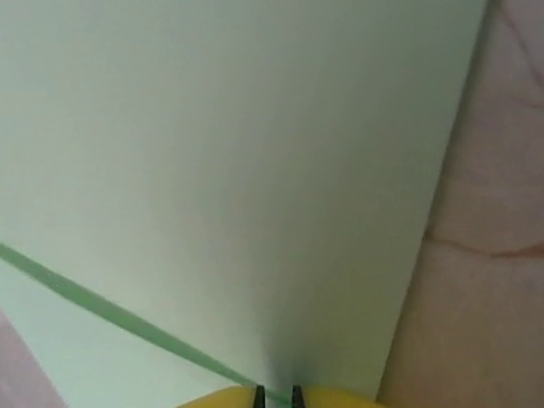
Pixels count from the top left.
<question>Need depth of the spot at (264, 242) from the camera. Measure in cm.</question>
<answer>Around 8.9 cm.</answer>
<question>Who is nearer to the camera, the spot at (163, 90) or the spot at (70, 270)?</question>
<answer>The spot at (163, 90).</answer>
<question>Please tell me the depth of the spot at (203, 90) as seen from the camera. Measure in cm.</question>
<answer>Around 8.3 cm.</answer>
<question>Quick one: the spot at (468, 82) or the spot at (177, 224), which is farther out from the camera?</question>
<answer>The spot at (177, 224).</answer>
<question>For this image, determine the depth of the spot at (340, 247). Measure in cm.</question>
<answer>Around 8.0 cm.</answer>
<question>How far from the spot at (264, 242) is the spot at (163, 90) in cm?</question>
<answer>Around 2.7 cm.</answer>
